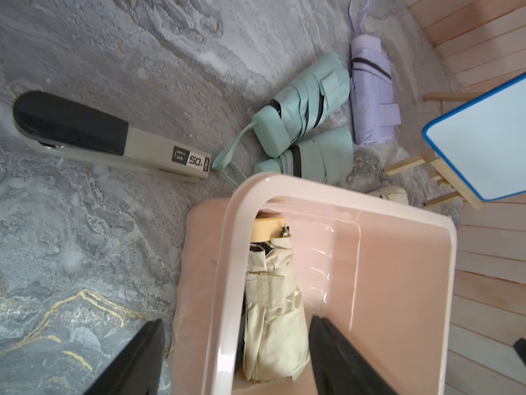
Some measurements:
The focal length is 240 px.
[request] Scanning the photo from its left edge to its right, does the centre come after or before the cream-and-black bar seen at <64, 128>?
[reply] after
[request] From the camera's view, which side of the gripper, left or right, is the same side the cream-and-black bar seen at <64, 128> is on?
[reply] left
